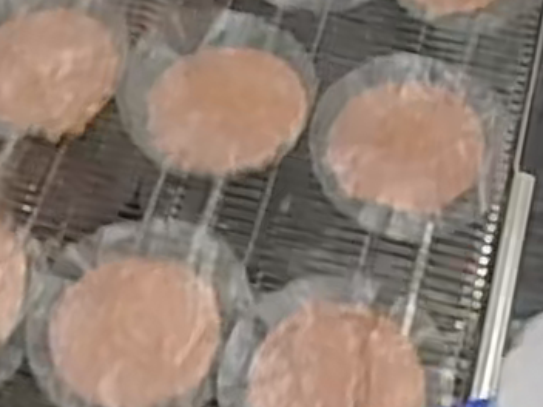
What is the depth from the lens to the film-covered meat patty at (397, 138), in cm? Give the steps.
Opposite edges: (309, 148), (506, 148)
True size across the view ≈ 12.0 cm
Size in pixels = 506 − 309 = 197 px
Focal length ≈ 1110 px
Depth = focal length × true size ÷ size in pixels = 1110 × 12.0 ÷ 197 = 67.6 cm
